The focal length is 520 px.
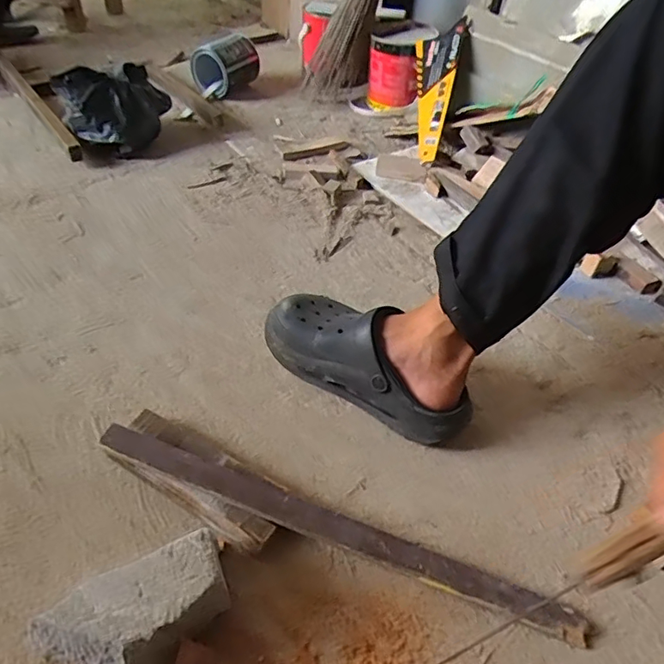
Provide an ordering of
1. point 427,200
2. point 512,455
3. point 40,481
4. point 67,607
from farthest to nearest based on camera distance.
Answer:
point 427,200
point 512,455
point 40,481
point 67,607

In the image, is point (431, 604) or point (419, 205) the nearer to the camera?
point (431, 604)

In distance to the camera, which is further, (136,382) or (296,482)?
(136,382)

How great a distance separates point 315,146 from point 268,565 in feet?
2.77

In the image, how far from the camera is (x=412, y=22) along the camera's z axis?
4.061ft

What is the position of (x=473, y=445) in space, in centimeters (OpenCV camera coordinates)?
(16.8, 13.4, 61.8)

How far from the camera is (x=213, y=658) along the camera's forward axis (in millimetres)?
448

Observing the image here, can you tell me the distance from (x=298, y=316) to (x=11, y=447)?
35.0 centimetres

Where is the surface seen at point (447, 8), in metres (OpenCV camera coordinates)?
(0.265, -0.745, 1.202)

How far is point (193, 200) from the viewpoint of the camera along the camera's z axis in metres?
0.93

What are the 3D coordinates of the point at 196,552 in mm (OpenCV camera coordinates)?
(-117, 189, 448)

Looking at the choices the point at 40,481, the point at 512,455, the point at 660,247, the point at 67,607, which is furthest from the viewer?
the point at 660,247

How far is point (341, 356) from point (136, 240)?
42.3 centimetres

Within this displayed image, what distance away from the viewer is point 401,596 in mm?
500

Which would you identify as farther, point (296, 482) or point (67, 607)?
point (296, 482)

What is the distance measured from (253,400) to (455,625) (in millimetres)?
325

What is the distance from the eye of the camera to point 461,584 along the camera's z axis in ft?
1.62

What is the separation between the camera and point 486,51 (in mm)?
1066

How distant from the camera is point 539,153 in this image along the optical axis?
0.51 meters

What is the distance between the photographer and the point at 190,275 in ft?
2.61

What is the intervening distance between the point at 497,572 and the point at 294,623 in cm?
20.5

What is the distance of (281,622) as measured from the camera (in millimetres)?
475

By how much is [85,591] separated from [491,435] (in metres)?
0.45
